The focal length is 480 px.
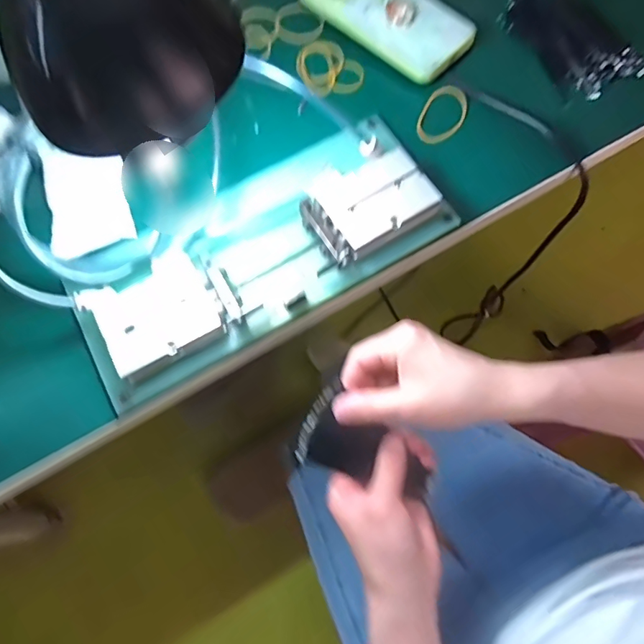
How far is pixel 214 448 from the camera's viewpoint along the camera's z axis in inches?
40.42

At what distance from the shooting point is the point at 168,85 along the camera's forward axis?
0.715 feet

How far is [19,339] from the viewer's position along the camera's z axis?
50.0 centimetres

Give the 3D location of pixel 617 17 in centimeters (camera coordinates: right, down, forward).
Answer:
(36.9, -37.9, 59.6)

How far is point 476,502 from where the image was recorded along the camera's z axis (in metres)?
0.524

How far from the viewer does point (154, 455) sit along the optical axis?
948mm

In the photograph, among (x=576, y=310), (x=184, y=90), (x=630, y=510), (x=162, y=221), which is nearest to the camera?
(x=184, y=90)

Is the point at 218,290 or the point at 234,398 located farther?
the point at 234,398

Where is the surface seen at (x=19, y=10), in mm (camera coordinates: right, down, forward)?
(-119, -123, 188)

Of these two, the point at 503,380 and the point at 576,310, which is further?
the point at 576,310

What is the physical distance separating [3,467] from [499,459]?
50.8 centimetres

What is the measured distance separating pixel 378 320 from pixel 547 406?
2.678ft

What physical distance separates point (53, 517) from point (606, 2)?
129.1 cm

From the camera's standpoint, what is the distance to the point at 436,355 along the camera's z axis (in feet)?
1.021

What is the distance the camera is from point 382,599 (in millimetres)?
308

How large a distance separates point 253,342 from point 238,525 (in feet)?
2.709

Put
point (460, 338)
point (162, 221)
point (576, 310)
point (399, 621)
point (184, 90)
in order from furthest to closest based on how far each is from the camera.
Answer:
point (576, 310), point (460, 338), point (162, 221), point (399, 621), point (184, 90)

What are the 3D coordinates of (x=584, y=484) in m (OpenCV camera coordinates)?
(0.271, 0.168, 0.493)

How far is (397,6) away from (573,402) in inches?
13.81

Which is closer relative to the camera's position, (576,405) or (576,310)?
(576,405)

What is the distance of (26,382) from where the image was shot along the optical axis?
50.2cm

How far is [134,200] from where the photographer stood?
0.356 m

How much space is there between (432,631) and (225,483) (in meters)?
0.784
